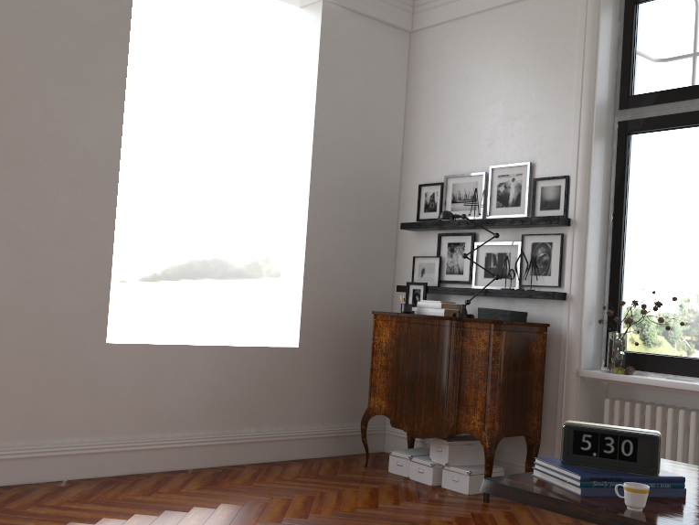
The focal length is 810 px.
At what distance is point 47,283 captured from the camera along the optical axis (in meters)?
4.98

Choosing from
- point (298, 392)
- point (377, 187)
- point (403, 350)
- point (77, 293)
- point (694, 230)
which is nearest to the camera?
point (77, 293)

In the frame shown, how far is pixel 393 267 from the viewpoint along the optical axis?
7.06m

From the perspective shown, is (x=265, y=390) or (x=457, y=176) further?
(x=457, y=176)

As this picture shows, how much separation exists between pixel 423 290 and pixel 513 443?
4.48ft

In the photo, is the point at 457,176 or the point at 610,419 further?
the point at 457,176

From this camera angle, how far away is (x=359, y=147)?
22.2 feet

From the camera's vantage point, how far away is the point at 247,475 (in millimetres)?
5633

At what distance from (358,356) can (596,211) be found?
7.34 feet

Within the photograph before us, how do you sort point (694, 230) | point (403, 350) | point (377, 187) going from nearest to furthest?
point (694, 230) → point (403, 350) → point (377, 187)

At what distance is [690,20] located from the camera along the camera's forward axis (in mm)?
5625

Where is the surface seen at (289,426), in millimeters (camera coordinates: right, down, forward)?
(-471, 1281, 6292)

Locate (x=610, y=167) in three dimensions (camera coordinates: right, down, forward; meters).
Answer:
(1.87, -0.68, 5.94)

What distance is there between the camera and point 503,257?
6.19 m

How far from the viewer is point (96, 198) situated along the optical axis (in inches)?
205

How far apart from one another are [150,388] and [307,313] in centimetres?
147

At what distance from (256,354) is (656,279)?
9.44ft

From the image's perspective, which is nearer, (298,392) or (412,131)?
(298,392)

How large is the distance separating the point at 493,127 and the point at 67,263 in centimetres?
338

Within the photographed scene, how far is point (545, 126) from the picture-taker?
19.9 ft

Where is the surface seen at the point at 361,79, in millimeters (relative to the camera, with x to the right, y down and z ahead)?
(97, -1525, 6783)

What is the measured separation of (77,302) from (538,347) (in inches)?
124

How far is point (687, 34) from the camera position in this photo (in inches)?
222
